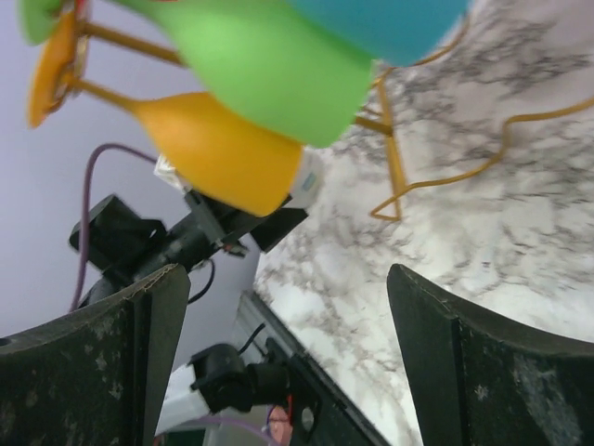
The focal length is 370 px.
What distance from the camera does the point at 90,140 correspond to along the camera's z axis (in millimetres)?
656

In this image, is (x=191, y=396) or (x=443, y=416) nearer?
(x=443, y=416)

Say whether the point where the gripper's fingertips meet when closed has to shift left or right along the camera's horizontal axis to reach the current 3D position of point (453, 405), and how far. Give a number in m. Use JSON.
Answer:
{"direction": "right", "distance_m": 0.042}

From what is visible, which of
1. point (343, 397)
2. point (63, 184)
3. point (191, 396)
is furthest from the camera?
point (63, 184)

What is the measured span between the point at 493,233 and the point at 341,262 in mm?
232

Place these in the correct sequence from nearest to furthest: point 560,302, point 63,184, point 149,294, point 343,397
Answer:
point 149,294 < point 560,302 < point 343,397 < point 63,184

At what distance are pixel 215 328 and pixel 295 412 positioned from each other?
1.153ft

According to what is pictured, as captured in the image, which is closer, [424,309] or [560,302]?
[424,309]

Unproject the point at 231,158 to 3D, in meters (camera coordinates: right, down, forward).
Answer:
(-0.047, -0.047, 0.252)

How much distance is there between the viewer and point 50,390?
0.068 m

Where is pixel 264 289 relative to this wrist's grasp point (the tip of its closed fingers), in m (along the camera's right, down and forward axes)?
(-0.067, 0.109, 0.587)

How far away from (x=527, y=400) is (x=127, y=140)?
744mm

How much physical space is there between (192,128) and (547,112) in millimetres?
275

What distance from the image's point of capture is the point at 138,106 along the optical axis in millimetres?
250

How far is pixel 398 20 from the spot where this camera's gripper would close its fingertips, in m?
0.121

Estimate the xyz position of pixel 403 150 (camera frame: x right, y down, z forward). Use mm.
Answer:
(123, -90, 433)

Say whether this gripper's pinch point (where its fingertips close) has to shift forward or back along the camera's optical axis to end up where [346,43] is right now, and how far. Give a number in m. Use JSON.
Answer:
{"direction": "forward", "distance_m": 0.038}

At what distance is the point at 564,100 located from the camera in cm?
27.7

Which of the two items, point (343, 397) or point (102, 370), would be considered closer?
point (102, 370)

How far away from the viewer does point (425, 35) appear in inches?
6.44

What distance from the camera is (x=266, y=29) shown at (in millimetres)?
183

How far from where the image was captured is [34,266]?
0.661 meters

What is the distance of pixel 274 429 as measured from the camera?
586 mm

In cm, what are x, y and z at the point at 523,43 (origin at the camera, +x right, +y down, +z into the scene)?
(19.7, -16.0, 31.6)

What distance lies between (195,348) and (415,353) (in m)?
0.801

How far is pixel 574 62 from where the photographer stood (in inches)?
10.85

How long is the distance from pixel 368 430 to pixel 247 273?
485 mm
